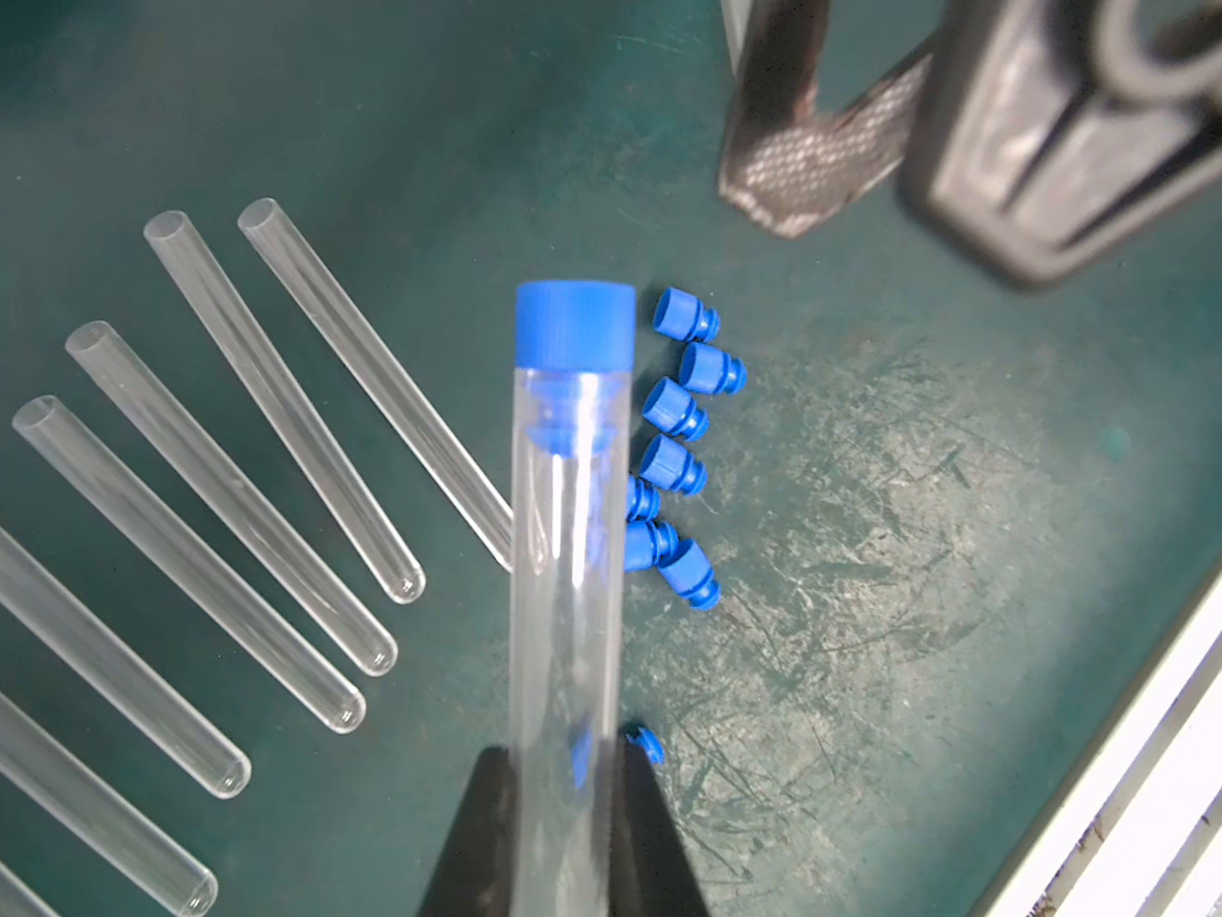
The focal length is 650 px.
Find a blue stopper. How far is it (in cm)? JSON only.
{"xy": [577, 325], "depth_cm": 7.9}
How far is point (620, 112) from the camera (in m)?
0.234
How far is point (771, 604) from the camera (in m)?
0.227
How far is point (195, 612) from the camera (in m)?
0.221
